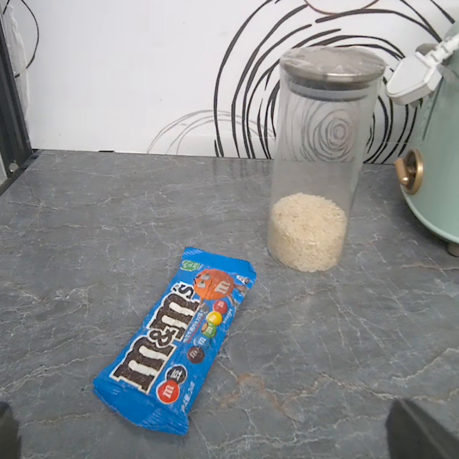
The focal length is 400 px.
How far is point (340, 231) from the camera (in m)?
0.31
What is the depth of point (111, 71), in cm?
51.8
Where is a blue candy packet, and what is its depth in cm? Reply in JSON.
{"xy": [151, 382], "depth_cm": 23.0}
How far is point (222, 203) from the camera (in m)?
0.41
